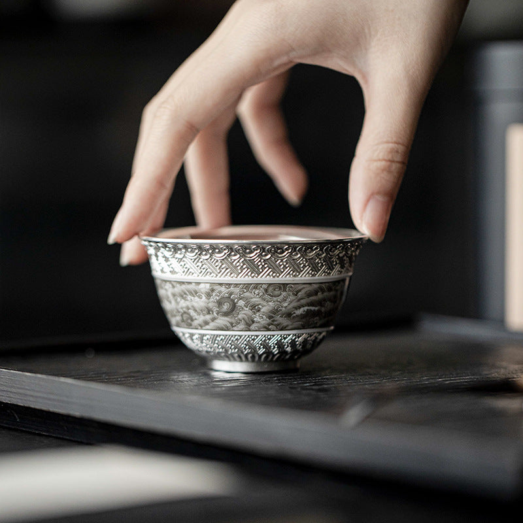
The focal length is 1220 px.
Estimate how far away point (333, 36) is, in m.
0.397
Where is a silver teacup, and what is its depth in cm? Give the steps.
Pixel: (253, 290)
Endpoints: (159, 294), (347, 286)
Apparent size = √((347 − 159)² + (294 − 286)²) = 188 px
Actual size ≈ 5.7 cm
Distance = focal length × actual size ÷ apparent size = 1220 × 5.7 ÷ 188 = 37.0 cm
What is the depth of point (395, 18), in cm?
39.7
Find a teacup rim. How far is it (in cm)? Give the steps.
Pixel: (259, 229)
Endpoints: (139, 236), (365, 235)
Apparent size = √((365 − 139)² + (236 − 235)²) = 226 px
Actual size ≈ 7.8 cm
Distance = focal length × actual size ÷ apparent size = 1220 × 7.8 ÷ 226 = 42.1 cm
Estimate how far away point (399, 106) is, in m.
0.390
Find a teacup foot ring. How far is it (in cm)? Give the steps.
Pixel: (253, 366)
Endpoints: (208, 365), (299, 366)
Apparent size = √((299 − 208)² + (366 − 365)²) = 91 px
Actual size ≈ 2.8 cm
Distance = focal length × actual size ÷ apparent size = 1220 × 2.8 ÷ 91 = 37.5 cm
